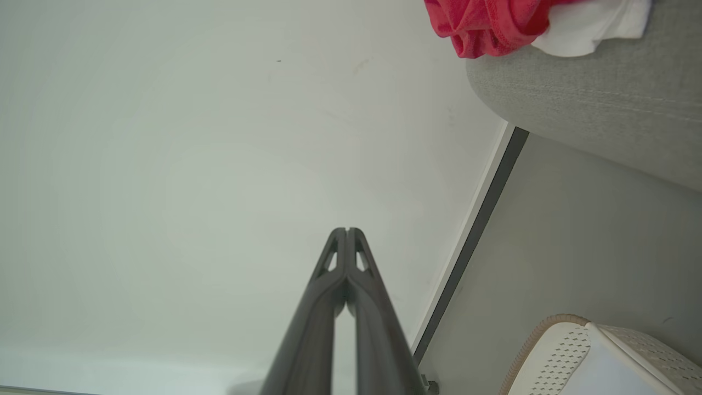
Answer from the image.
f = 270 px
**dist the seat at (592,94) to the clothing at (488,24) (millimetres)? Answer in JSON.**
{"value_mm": 90}

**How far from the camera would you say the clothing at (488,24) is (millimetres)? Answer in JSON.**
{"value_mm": 195}

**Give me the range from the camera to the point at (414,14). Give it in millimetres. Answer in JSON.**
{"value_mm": 516}

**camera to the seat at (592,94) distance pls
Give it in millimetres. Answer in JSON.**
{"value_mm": 180}

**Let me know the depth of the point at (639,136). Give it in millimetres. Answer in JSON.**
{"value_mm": 166}

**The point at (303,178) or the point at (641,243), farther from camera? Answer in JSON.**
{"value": "point at (303,178)"}

